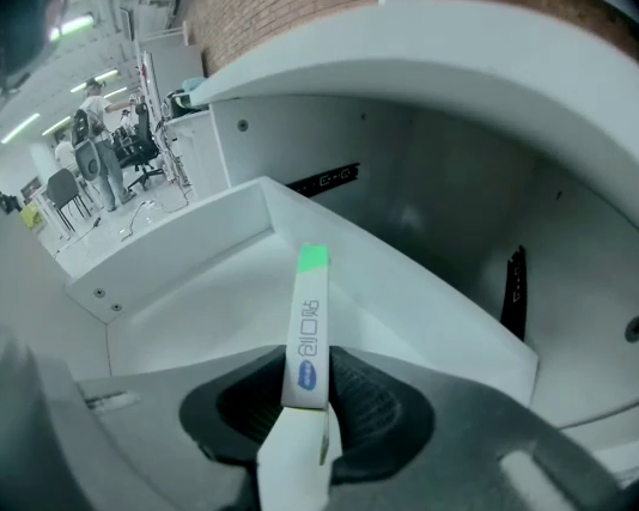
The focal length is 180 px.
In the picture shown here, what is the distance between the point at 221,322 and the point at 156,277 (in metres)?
0.10

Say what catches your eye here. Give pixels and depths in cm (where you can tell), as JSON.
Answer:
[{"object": "tube", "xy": [306, 333], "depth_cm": 10.7}, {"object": "dark rail", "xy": [512, 291]}]

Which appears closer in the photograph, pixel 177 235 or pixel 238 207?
pixel 177 235

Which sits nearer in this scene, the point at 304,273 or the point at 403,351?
the point at 304,273

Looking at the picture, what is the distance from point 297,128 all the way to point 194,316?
30.0cm

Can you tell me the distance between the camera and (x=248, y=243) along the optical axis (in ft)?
0.81

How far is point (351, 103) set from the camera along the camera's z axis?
0.952ft

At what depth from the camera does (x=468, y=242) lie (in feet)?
1.35

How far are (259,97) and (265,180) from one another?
0.371ft

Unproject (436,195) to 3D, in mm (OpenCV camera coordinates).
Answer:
(320, -162, 438)

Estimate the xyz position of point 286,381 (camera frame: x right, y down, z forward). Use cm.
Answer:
(-1.8, 7.2, 9.1)

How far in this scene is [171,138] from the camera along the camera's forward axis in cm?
97.9

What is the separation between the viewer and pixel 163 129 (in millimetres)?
844

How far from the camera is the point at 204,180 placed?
0.68 m

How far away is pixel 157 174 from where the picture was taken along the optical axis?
2105 mm

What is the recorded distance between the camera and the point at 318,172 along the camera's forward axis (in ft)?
1.07

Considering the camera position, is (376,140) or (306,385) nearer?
(306,385)

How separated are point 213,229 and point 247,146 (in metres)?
0.12
